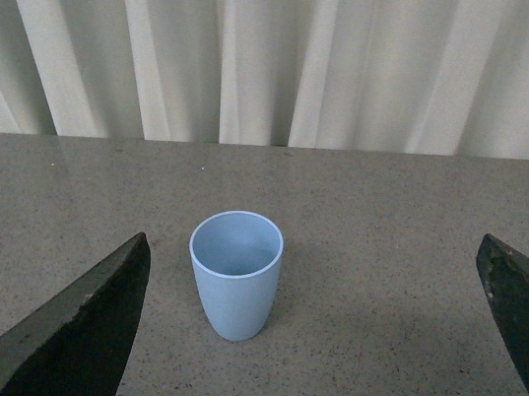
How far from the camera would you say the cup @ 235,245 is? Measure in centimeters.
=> 38.6
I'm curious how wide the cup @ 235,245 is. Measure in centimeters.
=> 7.2
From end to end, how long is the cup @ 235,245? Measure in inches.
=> 4.7
